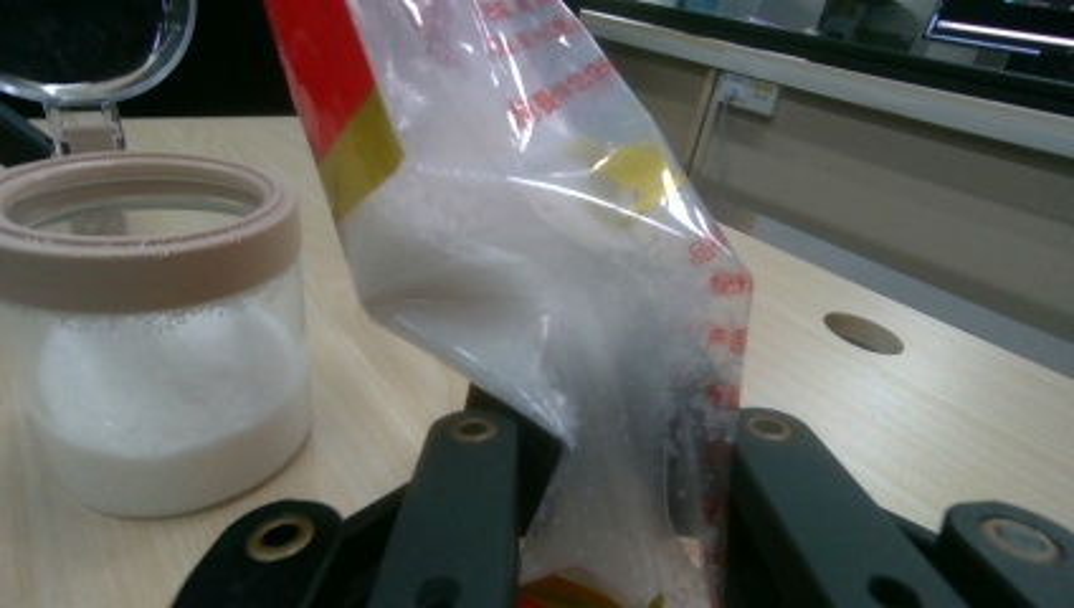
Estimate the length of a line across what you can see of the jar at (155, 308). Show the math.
Actual span ≈ 11.4 cm
Edges: (155, 155), (155, 515)
Span in pixels = 515 - 155 = 360 px
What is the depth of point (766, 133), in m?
1.50
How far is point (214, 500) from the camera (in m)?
0.18
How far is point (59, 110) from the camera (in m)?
0.17
